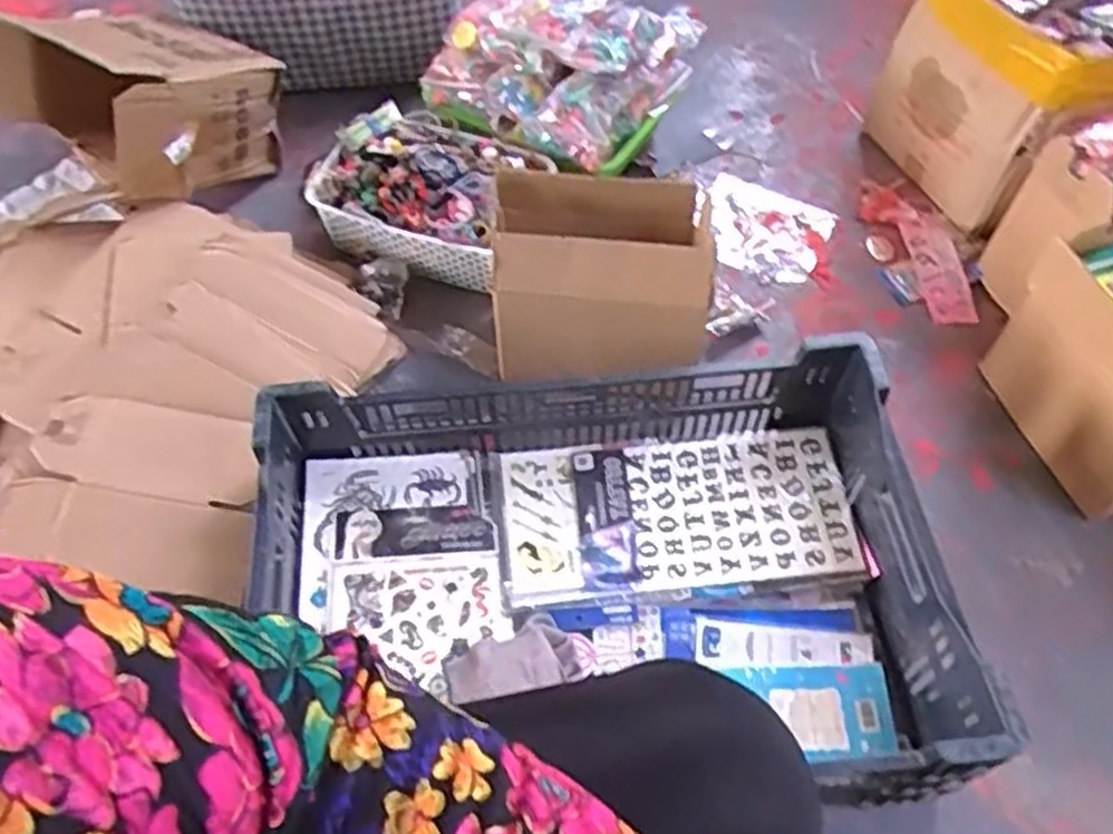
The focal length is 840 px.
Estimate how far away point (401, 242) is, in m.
1.052
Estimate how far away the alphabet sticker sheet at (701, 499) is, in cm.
86.7
